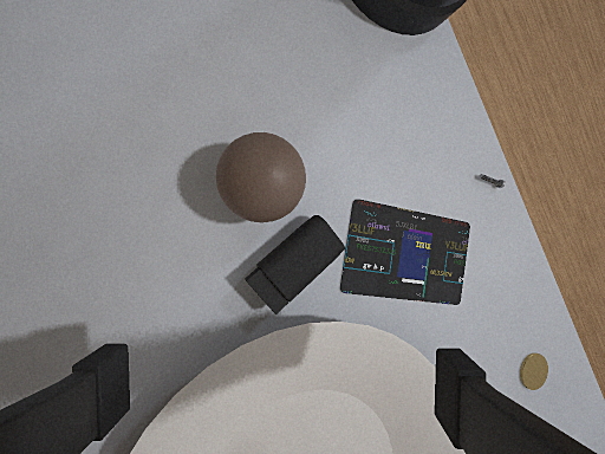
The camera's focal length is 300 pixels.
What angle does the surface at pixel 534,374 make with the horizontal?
~0 deg

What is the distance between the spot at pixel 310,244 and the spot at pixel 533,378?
~20 cm

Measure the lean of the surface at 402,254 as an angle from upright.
~90 deg

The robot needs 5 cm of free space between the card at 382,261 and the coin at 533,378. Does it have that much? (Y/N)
Y

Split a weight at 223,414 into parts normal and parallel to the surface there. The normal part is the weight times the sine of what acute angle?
~70 deg

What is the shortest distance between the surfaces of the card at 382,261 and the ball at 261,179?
~4 cm

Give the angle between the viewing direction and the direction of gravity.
~18 deg

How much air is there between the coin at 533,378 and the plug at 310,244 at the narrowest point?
~17 cm

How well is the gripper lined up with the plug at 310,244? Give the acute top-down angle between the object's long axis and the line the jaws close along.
~40 deg

